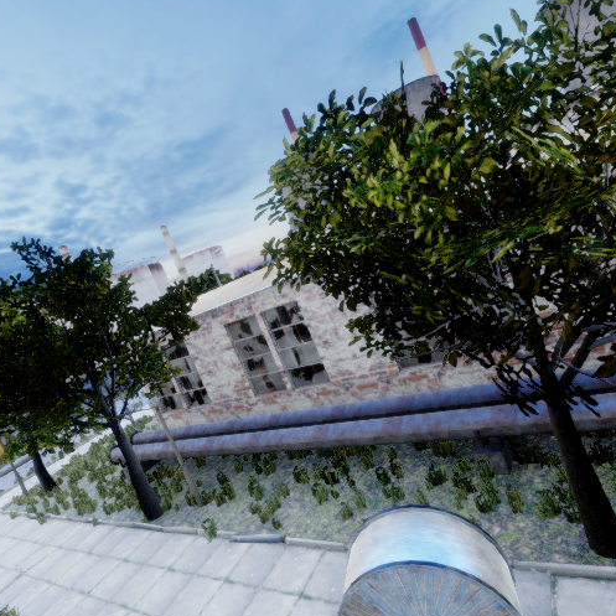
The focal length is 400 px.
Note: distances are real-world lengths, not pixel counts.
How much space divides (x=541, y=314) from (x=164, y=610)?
10.6 meters

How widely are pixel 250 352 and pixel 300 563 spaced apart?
18.6 m

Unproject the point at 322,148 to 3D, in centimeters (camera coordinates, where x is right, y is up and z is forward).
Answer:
(17, 185, 447)

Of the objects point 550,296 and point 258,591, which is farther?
point 258,591

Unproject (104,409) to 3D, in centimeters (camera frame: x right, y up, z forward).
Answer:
(-595, -295, 1170)

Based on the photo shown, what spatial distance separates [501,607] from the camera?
426 cm

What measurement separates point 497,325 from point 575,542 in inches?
175

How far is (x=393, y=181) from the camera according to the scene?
11.3 feet

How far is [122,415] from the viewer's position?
35.4ft

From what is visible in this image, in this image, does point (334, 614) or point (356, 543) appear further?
point (334, 614)

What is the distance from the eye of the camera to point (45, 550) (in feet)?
43.1

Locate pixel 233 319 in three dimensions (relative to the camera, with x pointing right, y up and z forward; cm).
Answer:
(-284, -40, 1512)

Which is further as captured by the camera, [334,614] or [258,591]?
[258,591]

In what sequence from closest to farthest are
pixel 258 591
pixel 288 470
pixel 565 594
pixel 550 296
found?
pixel 550 296 < pixel 565 594 < pixel 258 591 < pixel 288 470

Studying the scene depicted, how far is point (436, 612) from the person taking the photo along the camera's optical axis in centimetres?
447

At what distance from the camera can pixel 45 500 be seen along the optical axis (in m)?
16.9

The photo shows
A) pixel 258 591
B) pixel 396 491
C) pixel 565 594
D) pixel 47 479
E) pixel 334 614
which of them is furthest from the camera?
pixel 47 479

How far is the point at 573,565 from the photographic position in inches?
226

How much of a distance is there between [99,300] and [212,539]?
21.9ft

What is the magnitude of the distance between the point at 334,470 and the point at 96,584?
6.51 metres

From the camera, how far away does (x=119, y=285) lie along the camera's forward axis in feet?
30.4

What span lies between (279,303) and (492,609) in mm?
10454

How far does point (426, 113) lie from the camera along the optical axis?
6309 millimetres
